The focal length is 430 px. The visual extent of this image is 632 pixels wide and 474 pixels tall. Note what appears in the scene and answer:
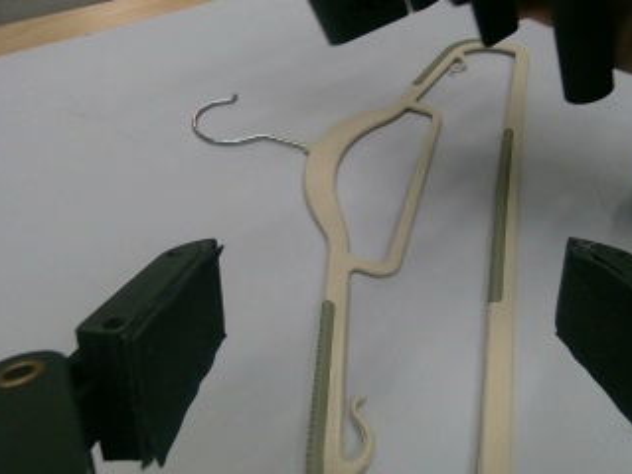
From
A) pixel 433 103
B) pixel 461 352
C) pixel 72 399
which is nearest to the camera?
pixel 72 399

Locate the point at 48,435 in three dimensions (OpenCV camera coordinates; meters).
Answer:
(-0.032, 0.023, 0.053)

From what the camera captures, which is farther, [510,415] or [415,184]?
[415,184]

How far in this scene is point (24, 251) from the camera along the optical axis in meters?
0.210

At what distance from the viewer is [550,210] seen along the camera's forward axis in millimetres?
242

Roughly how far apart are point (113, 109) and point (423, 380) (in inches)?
9.85

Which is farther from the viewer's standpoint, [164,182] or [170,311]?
[164,182]

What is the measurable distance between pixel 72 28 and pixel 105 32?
0.214 ft

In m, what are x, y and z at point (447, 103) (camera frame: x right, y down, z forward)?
(0.097, -0.098, 0.309)

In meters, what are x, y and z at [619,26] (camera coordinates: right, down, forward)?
(0.150, -0.104, 0.201)

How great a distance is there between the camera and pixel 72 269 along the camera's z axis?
205 millimetres

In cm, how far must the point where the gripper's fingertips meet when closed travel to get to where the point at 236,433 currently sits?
9.4

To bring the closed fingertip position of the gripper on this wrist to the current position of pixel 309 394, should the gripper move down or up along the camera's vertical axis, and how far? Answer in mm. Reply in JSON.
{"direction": "down", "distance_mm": 55}

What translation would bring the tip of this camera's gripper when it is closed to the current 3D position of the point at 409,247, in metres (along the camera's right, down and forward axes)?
(0.031, -0.002, 0.108)

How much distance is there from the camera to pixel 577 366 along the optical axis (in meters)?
0.180

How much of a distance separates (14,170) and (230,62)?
162 mm

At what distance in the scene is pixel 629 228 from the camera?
23.5 cm

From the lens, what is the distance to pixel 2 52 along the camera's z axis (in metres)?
0.356

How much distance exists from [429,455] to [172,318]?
4.89 inches

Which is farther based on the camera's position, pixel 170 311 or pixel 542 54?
pixel 542 54

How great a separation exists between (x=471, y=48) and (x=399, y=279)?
25.8 cm

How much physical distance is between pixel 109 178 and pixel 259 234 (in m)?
0.092

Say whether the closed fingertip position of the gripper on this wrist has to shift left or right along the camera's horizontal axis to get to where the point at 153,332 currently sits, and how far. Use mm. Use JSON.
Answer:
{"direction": "left", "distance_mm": 43}

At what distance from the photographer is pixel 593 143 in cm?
28.7

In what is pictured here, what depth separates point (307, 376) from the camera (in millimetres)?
176

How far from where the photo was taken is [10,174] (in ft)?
0.794

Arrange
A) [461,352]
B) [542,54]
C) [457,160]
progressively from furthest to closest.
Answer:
[542,54] → [457,160] → [461,352]
